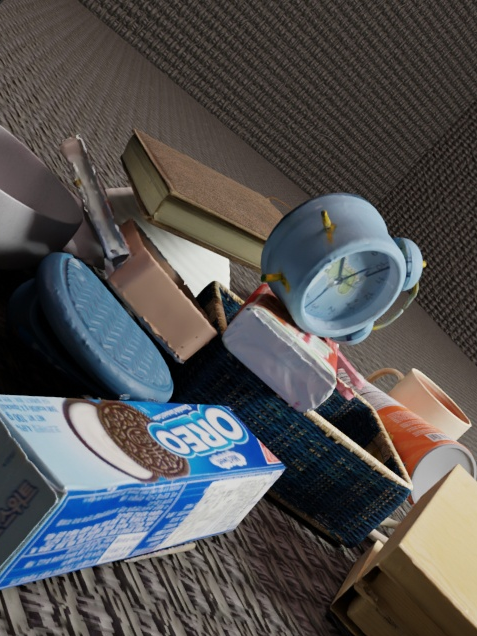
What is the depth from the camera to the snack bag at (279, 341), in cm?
62.5
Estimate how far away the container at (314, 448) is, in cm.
69.8
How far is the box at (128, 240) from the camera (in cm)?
63.8
